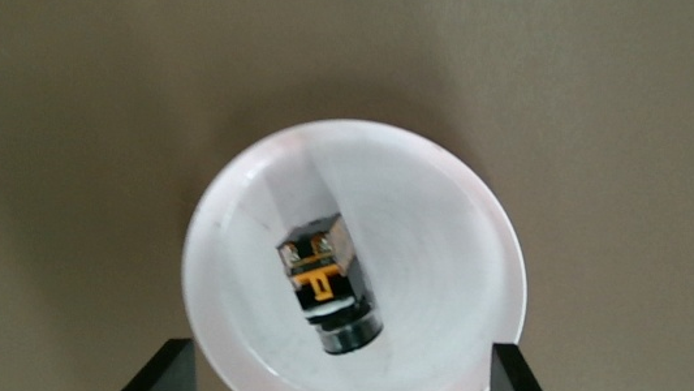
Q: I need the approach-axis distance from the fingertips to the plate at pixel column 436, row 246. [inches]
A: 4.3
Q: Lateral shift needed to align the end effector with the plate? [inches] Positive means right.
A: +1.6
